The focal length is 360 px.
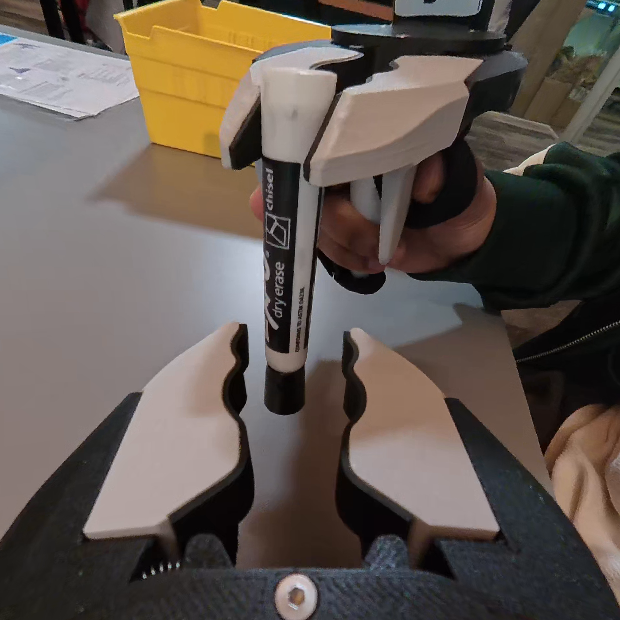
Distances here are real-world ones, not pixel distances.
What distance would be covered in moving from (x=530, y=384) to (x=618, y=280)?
12.3cm

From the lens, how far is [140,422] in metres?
0.08

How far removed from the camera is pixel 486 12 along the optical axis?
0.575 ft

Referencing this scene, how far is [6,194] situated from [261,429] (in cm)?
29.5

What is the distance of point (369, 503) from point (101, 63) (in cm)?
71.4

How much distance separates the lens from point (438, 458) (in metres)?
0.07

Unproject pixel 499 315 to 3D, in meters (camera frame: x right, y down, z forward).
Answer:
(0.158, 0.009, 0.305)

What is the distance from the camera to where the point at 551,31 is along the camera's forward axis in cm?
351.2

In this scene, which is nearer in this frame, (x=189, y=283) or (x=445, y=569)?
(x=445, y=569)

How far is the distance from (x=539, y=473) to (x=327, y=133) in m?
0.22

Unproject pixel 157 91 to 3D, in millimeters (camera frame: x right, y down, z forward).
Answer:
(-149, -206, 375)

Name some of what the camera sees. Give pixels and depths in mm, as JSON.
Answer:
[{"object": "yellow bin", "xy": [181, 68], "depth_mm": 358}, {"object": "black-and-white marker", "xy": [289, 251], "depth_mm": 108}, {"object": "grey table", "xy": [15, 251], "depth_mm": 254}]

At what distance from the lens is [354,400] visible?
3.98 inches

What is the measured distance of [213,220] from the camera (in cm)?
32.9

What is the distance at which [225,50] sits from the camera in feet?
1.12

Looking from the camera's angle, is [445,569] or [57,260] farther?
[57,260]

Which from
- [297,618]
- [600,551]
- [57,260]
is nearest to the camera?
[297,618]

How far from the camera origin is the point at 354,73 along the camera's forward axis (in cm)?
14.0
